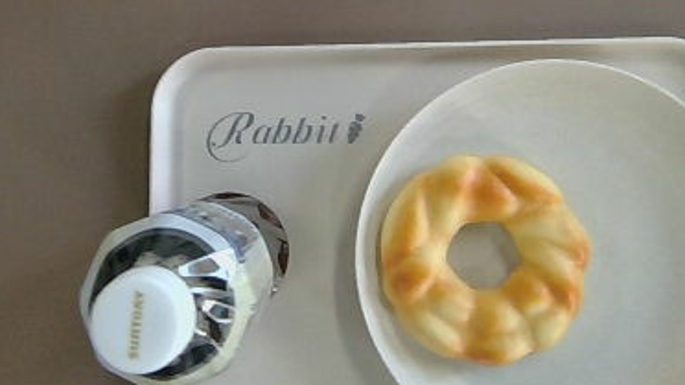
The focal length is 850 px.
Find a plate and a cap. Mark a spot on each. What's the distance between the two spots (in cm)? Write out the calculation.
Plate: at (661, 336), depth ≈ 43.4 cm
Cap: at (142, 314), depth ≈ 27.5 cm
Difference across the image ≈ 24.9 cm
Depth difference = 43.4 - 27.5 = 15.9 cm
Distance = √(difference across the image² + depth difference²) = √(24.9² + 15.9²) = 29.5 cm
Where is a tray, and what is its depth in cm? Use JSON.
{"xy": [290, 126], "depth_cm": 47.3}
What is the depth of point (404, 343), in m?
0.439
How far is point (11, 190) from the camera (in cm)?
48.8
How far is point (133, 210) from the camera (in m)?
0.479
